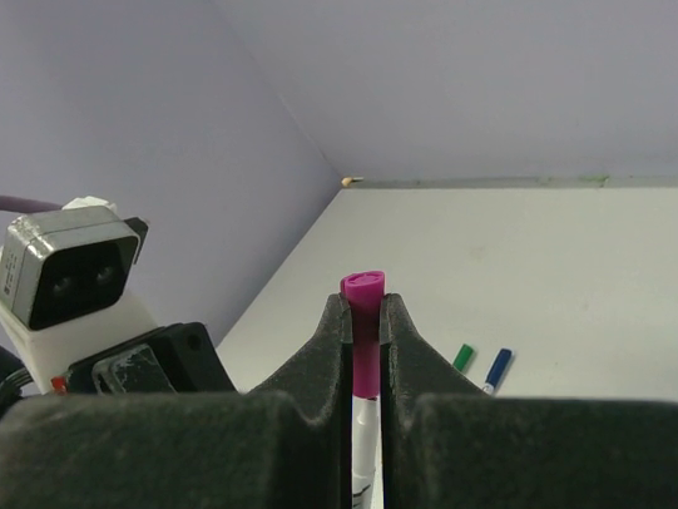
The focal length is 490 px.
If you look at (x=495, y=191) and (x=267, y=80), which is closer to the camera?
(x=495, y=191)

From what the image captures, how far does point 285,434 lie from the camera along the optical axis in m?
0.039

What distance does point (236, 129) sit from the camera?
2.766 feet

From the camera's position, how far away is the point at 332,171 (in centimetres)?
97.9

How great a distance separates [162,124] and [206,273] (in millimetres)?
246

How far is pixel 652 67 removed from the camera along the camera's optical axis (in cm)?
46.0

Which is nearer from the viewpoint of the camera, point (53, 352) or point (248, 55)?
point (53, 352)

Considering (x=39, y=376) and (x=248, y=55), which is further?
(x=248, y=55)

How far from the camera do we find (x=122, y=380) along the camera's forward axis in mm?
195

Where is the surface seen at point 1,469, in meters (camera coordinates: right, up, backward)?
(-0.022, -0.014, -0.034)

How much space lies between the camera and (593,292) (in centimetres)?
48.4

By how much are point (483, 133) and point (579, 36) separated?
197 mm

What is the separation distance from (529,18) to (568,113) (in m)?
0.123

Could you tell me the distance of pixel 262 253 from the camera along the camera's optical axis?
0.902 meters

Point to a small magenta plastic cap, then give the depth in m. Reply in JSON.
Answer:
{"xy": [364, 345], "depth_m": 0.126}

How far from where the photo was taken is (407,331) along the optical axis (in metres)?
0.110

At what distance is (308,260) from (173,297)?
0.740 feet

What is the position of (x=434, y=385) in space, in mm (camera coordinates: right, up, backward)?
(16, -22, -80)
